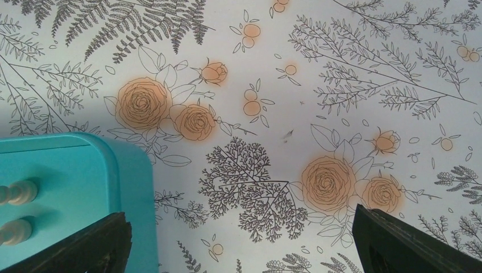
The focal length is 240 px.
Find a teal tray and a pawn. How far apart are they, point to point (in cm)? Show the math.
Teal tray: at (89, 170), depth ≈ 16.8 cm
Pawn: at (19, 193), depth ≈ 15.4 cm
Offset across the image ≈ 3.8 cm
Depth offset = 16.8 − 15.4 = 1.4 cm
Distance = √(offset across the image² + depth offset²) = √(3.8² + 1.4²) = 4.0 cm
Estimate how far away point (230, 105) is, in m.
0.18
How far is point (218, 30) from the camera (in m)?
0.19
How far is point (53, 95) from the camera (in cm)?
17.5
